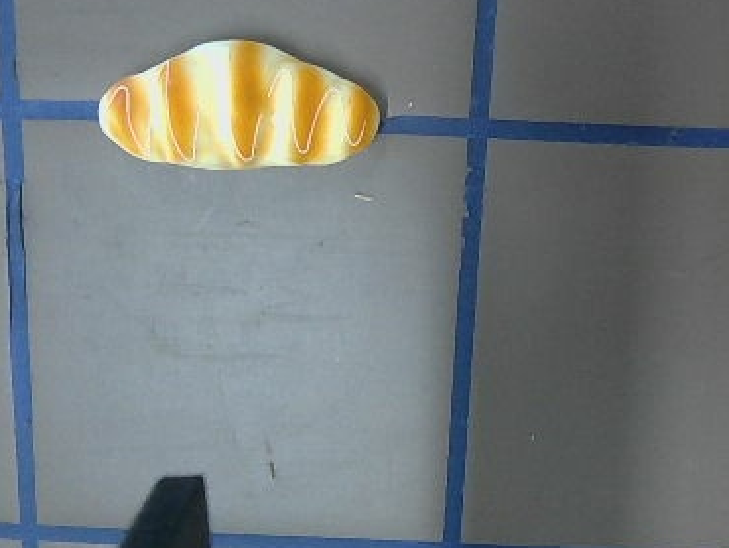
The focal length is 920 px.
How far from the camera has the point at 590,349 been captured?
491 mm

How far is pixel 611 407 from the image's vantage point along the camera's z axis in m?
0.497

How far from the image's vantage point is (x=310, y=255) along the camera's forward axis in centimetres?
48.9

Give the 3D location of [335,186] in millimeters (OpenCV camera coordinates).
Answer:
(-15, -46, 480)

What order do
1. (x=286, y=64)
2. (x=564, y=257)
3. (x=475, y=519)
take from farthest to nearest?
(x=475, y=519) → (x=564, y=257) → (x=286, y=64)

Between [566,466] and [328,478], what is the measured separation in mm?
133

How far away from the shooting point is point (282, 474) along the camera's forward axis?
20.38 inches

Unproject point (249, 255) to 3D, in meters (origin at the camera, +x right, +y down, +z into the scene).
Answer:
(-0.060, -0.010, 0.491)

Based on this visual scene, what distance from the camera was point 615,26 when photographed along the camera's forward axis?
0.453m

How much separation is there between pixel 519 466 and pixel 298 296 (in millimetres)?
154

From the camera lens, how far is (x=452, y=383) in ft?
1.640

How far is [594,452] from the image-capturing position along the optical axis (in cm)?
50.4

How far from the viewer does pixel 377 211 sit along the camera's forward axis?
0.481 metres

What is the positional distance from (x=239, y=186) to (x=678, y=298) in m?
0.239

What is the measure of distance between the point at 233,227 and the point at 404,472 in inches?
6.46

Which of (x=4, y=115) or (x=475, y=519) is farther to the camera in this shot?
(x=475, y=519)

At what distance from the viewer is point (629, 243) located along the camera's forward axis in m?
0.477

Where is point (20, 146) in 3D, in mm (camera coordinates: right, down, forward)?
(-177, -66, 485)

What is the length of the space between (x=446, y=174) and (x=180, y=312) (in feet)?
0.525

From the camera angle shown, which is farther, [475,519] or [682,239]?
[475,519]

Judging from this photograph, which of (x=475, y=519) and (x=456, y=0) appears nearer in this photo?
(x=456, y=0)

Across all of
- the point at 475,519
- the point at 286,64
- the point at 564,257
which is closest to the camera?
the point at 286,64

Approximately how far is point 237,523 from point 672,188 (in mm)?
301
